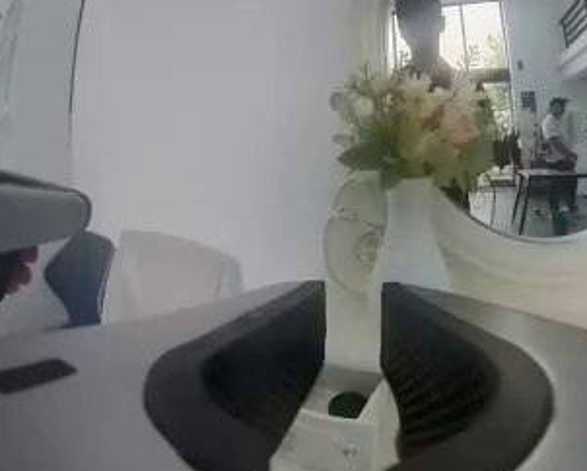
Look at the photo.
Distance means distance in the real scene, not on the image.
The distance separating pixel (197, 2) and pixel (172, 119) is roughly 11.2 inches.
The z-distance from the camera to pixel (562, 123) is 10.5 inches.
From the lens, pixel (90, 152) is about 37.2 inches away.
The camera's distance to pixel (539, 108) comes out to 10.9 inches.
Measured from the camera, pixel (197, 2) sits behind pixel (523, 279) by 8.5 inches.
